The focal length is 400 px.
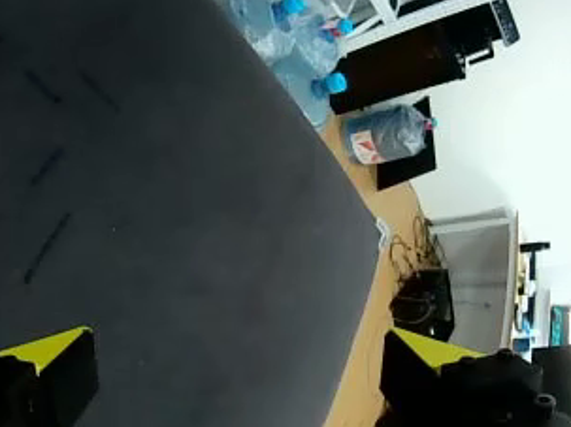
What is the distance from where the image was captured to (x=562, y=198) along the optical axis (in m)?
1.971

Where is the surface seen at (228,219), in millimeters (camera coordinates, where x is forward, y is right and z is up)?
(360, -51, -5)

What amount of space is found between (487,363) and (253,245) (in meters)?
0.311

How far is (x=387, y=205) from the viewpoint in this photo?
2141mm

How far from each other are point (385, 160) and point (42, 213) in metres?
1.801

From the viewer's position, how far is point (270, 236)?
1.308ft

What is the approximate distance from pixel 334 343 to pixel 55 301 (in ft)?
1.081

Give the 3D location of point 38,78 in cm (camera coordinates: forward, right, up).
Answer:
(23.2, -17.4, 9.6)

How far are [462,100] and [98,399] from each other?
208.6cm

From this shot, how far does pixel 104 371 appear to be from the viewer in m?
0.249

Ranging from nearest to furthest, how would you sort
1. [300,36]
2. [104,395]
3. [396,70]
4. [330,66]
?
[104,395] → [300,36] → [330,66] → [396,70]

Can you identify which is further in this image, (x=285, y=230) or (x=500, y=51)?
(x=500, y=51)

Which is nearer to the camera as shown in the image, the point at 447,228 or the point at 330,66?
the point at 330,66

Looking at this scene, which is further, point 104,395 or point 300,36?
point 300,36

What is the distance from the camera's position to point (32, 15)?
22.6 centimetres

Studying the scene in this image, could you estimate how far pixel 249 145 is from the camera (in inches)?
15.44

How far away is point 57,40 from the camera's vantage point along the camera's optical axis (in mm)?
243

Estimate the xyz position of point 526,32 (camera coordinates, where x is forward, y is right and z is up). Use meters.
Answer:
(1.475, 1.149, 0.821)

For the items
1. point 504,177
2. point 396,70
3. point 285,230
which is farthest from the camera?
point 504,177

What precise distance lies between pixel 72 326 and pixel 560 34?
2.056 m

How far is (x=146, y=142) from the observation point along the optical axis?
0.300 metres

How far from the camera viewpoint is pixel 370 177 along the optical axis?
205.5 centimetres

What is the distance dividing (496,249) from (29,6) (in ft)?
9.248
